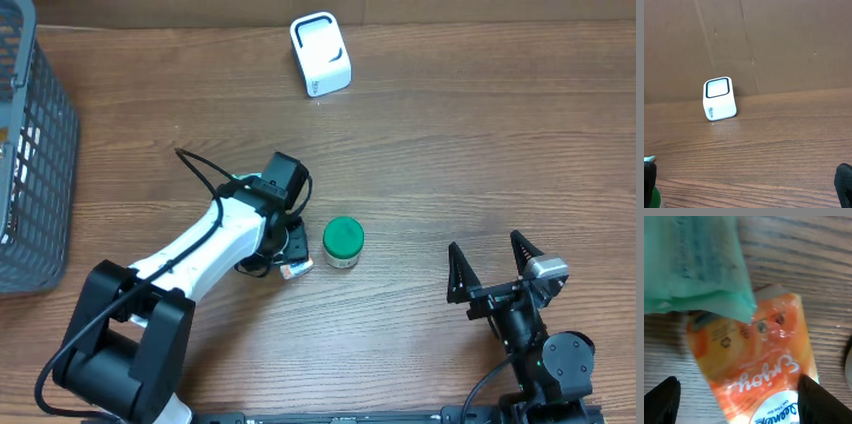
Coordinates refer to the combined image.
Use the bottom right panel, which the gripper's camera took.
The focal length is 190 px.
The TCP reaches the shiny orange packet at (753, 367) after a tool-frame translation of 8 millimetres right, 21 millimetres up and 9 millimetres back.
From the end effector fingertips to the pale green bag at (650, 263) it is 68 millimetres.
